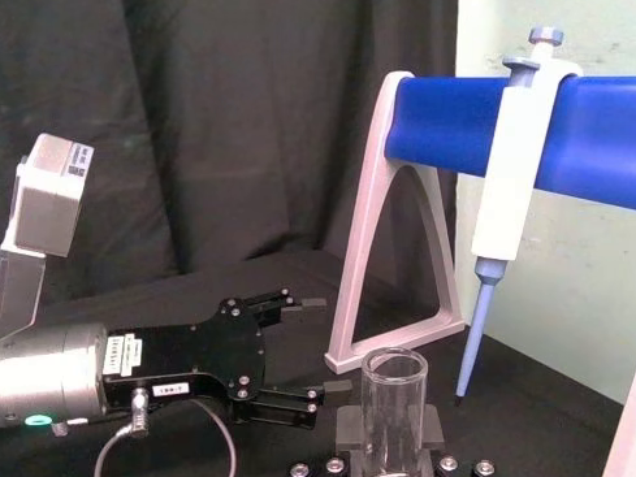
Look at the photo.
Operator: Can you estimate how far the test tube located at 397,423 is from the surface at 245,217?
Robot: 670 mm.
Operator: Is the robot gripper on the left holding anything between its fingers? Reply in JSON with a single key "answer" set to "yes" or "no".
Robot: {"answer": "no"}
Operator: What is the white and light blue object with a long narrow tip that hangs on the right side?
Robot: It is a pipette.
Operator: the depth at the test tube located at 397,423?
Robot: 137 mm.
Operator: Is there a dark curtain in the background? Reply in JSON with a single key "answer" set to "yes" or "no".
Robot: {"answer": "yes"}
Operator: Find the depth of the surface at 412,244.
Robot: 928 mm.
